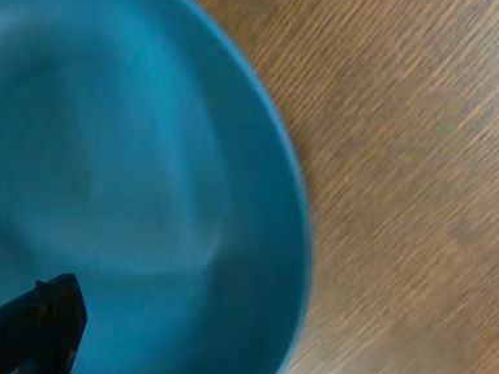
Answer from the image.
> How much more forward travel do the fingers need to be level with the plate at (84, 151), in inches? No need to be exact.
4 inches in the pointing direction.
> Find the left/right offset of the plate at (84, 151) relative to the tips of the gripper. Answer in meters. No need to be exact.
My estimate is 0.09 meters to the left.
